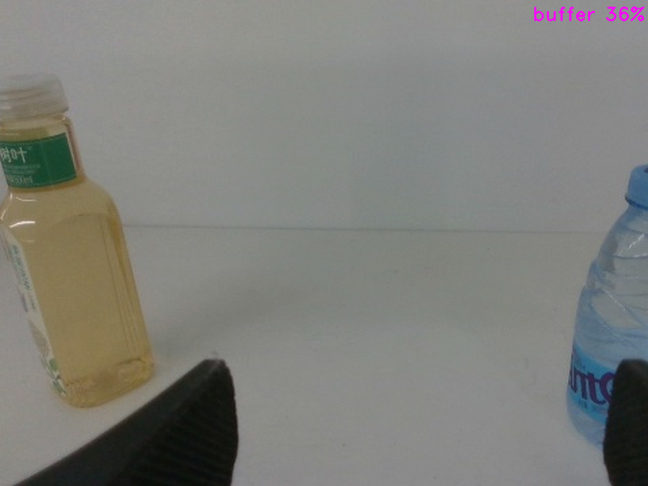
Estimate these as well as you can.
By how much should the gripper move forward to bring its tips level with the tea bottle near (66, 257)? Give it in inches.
Roughly 9.0 inches.
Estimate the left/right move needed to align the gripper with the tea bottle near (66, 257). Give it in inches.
Approximately 7.6 inches to the left.
